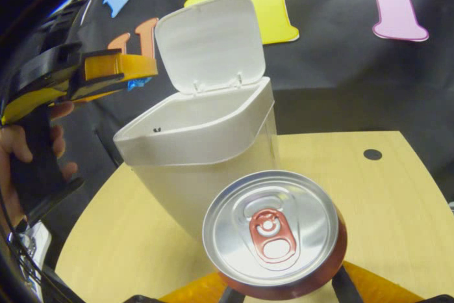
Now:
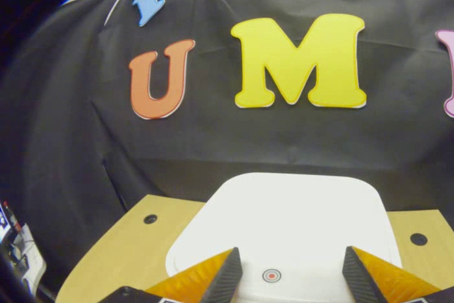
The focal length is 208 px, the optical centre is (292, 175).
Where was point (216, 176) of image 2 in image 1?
hidden
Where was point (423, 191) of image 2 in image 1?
[375, 111]
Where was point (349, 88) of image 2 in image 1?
[282, 27]
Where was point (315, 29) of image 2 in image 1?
out of view
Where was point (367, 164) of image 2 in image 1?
[307, 85]
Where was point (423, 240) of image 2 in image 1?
[377, 155]
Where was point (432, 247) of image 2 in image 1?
[389, 165]
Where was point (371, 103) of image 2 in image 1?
[303, 35]
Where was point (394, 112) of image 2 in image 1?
[325, 39]
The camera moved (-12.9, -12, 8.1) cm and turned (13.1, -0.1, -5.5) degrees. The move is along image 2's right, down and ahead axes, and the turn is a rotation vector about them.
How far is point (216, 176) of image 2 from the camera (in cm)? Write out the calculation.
In image 1: hidden, so can't triangulate
Depth ≈ 62.8 cm
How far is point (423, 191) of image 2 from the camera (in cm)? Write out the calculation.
In image 1: (375, 111)
Lens distortion: too large to triangulate
Depth ≈ 55.2 cm
